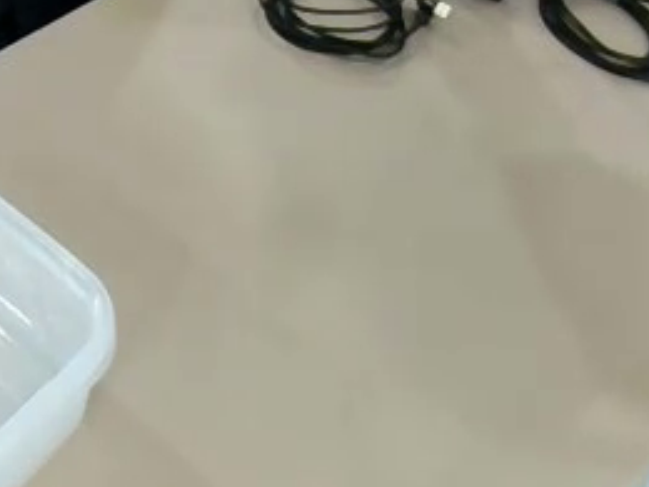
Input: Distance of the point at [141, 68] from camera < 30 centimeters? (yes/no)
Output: No
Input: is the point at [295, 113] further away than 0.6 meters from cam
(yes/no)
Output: Yes
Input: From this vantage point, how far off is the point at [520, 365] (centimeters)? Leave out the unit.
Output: 62.8
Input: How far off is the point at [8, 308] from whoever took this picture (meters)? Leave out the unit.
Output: 0.550
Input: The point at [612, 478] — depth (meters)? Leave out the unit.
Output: 0.587
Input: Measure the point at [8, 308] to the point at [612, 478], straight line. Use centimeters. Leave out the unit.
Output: 41.7
